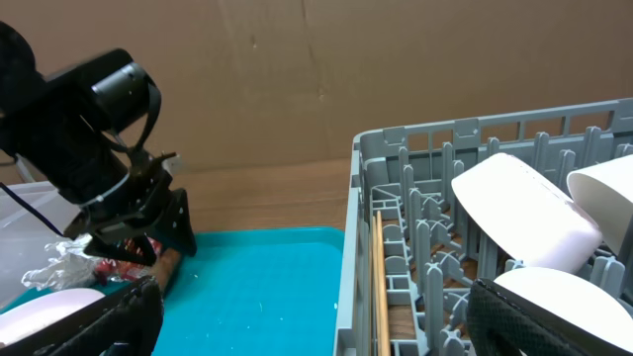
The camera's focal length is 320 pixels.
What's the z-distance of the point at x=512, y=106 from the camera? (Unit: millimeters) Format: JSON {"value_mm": 538}
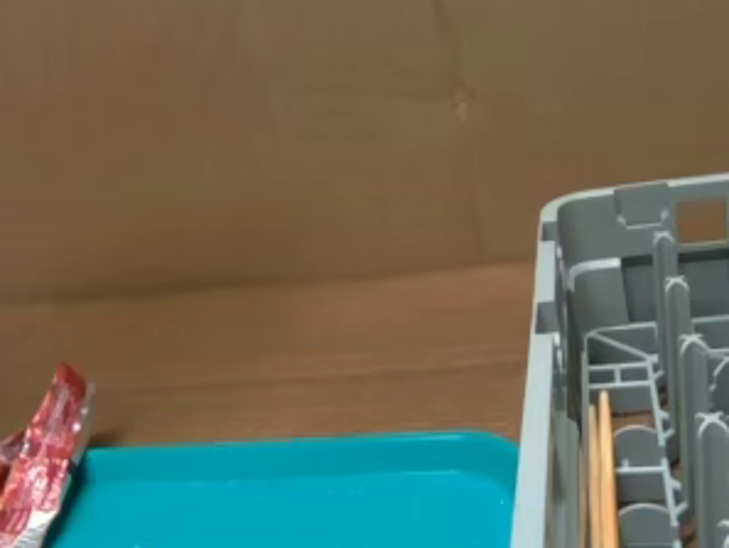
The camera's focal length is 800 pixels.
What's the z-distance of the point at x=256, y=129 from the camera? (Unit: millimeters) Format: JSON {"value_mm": 646}
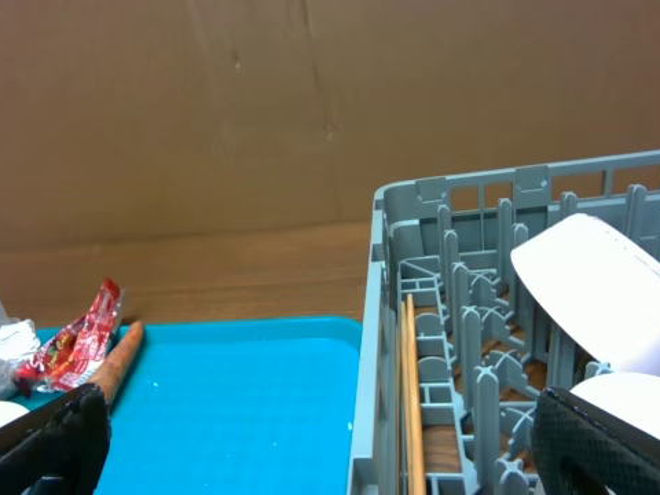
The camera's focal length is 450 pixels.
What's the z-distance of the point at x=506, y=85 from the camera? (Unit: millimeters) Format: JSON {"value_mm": 528}
